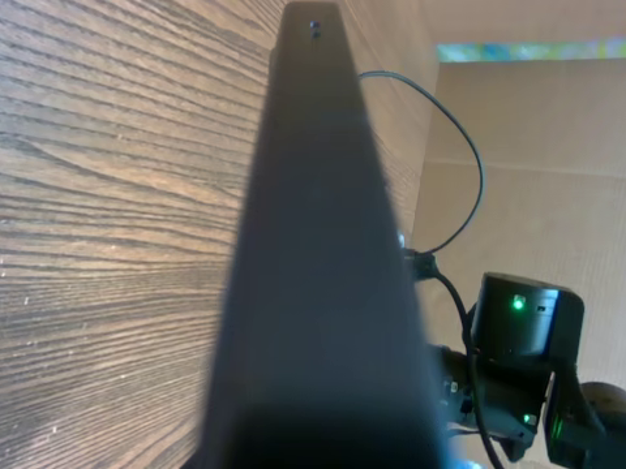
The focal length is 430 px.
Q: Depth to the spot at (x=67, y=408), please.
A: Maybe 20.0 cm.
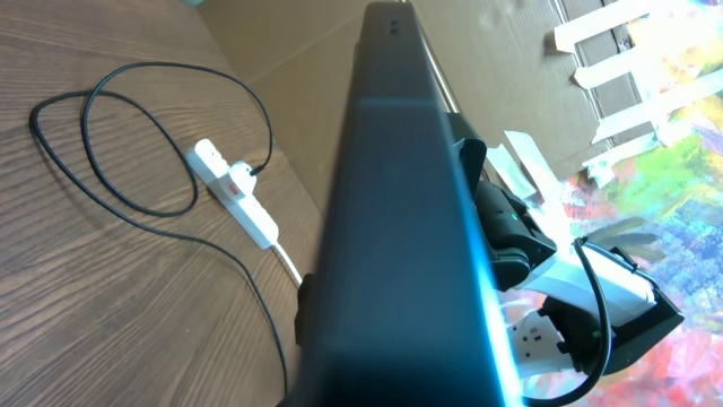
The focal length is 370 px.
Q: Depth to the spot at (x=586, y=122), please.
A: Maybe 89.7 cm.
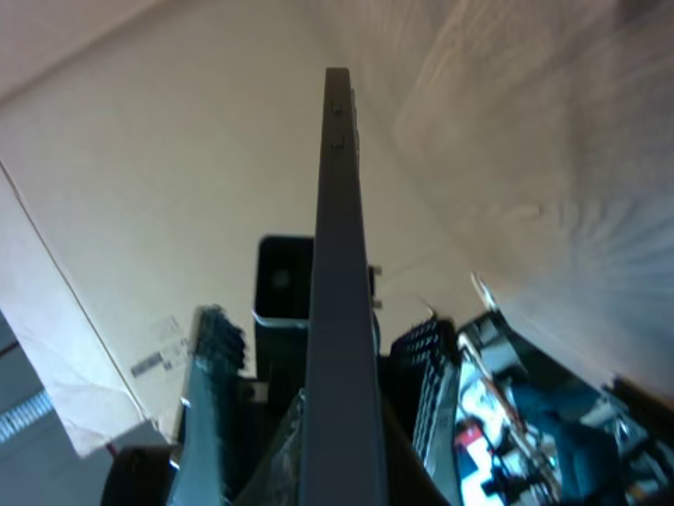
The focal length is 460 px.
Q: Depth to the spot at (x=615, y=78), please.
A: Maybe 20.6 cm.
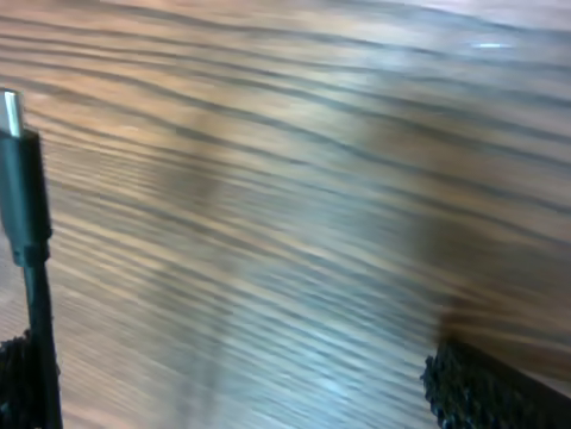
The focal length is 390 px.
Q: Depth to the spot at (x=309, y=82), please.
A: Maybe 10.5 cm.
